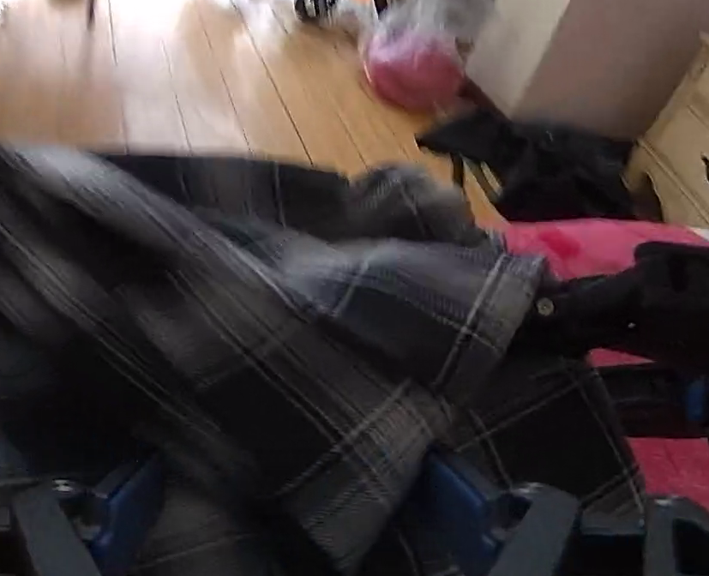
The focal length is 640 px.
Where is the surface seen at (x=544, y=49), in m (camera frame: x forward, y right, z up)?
(1.463, 0.480, 0.587)

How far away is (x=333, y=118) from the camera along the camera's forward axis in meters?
1.486

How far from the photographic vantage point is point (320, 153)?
54.29 inches

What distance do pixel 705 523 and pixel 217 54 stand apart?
1.621 meters

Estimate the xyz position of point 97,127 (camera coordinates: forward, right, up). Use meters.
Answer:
(1.189, -0.512, 0.328)

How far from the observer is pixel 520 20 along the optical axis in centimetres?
151.8

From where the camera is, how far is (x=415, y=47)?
1576 millimetres

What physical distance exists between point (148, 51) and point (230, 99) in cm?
26.4

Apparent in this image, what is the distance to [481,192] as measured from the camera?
103.8 cm

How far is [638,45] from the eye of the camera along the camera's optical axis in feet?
4.826

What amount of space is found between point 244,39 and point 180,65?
25.9 cm

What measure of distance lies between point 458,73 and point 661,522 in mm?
1671

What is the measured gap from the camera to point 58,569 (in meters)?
0.068

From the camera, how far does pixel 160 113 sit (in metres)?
1.284

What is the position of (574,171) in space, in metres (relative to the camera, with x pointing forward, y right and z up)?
(0.954, 0.348, 0.181)

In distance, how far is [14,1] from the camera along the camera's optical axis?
55.41 inches

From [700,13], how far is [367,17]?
0.981 meters
